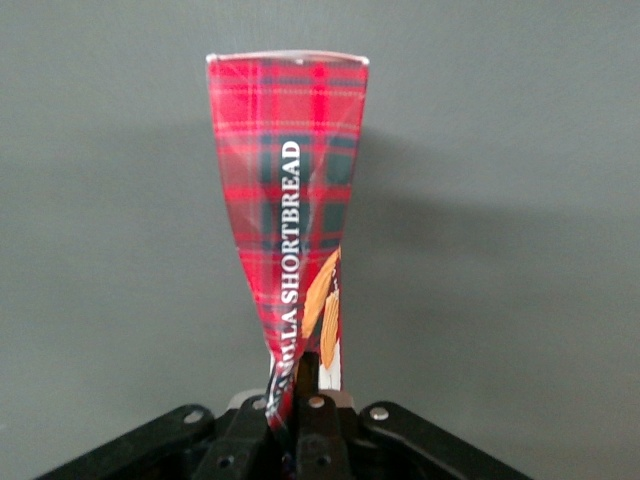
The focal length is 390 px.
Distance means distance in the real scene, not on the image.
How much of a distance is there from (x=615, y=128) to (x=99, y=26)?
31.0 cm

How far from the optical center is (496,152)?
0.775 feet

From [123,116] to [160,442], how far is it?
8.35 inches

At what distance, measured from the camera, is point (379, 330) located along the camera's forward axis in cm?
27.8

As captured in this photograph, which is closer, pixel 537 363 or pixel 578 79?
pixel 578 79

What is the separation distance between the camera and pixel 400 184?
0.805 ft

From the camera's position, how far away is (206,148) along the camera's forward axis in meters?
0.245

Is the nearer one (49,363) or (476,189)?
(476,189)

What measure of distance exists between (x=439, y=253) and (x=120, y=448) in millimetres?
212

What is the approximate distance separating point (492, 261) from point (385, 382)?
0.388 ft

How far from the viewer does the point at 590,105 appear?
226mm

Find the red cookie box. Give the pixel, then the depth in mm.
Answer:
(290, 200), 103 mm

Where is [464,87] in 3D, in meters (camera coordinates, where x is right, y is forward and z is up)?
(0.083, 0.226, 0.092)

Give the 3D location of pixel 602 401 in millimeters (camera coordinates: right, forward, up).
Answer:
(208, 286, -116)

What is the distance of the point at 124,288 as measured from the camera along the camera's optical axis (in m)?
0.279

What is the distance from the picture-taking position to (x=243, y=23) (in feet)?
0.728

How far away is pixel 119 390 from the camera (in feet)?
1.008
